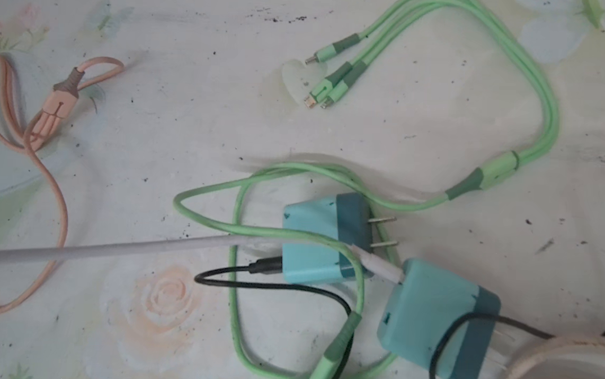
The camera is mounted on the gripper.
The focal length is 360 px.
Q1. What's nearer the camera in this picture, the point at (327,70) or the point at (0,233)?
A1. the point at (327,70)

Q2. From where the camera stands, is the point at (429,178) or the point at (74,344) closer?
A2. the point at (429,178)

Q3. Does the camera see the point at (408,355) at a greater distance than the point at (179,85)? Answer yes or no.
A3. no

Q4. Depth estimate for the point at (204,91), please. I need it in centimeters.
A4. 28.0 centimetres

